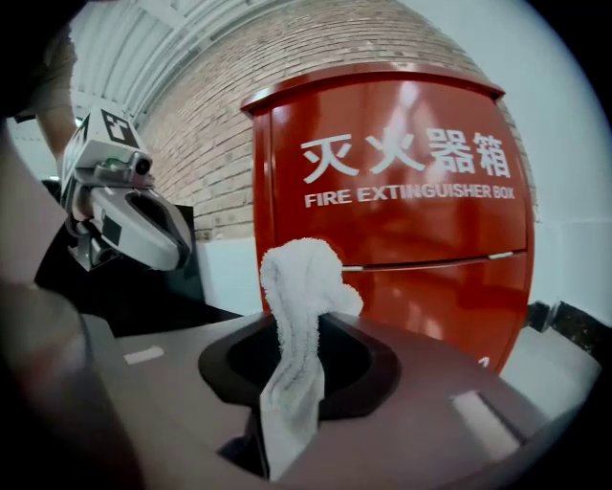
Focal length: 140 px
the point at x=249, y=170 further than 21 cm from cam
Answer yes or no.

Yes

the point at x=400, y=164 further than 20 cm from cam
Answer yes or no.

No

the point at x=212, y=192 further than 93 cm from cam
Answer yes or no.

No

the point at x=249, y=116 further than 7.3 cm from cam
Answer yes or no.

Yes

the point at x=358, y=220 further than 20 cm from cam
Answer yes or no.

No

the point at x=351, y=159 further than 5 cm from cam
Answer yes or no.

Yes

